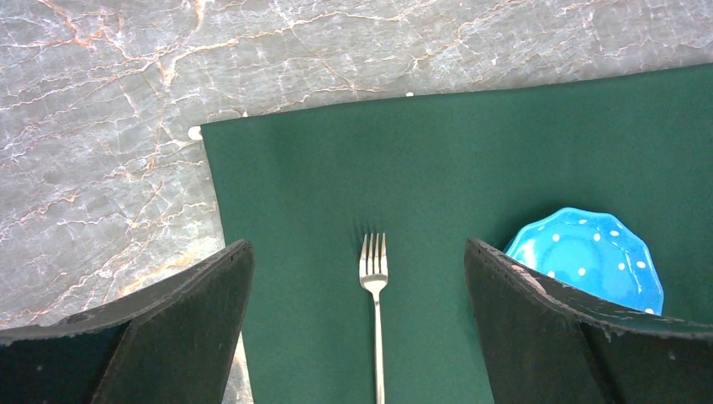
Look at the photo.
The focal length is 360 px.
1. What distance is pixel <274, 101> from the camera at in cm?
It's roughly 33.6 centimeters from the lens.
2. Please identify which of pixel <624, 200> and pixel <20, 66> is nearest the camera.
The nearer one is pixel <20, 66>.
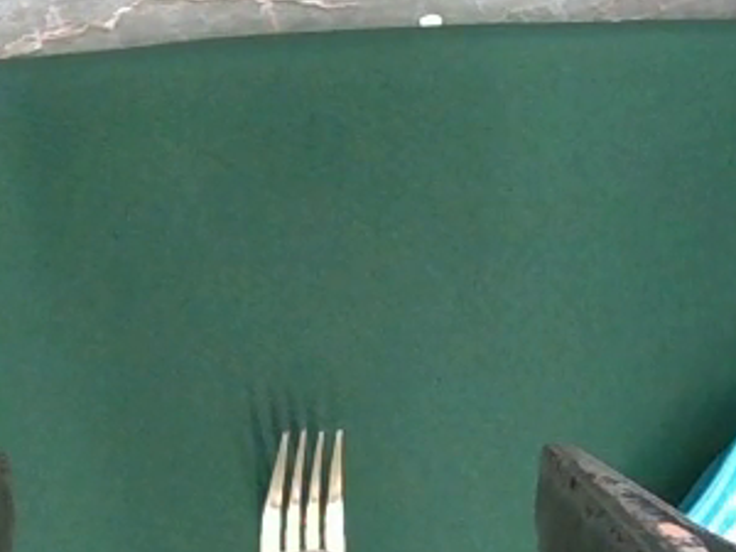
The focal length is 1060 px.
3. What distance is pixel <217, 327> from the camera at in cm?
It's roughly 32.5 centimeters from the lens.
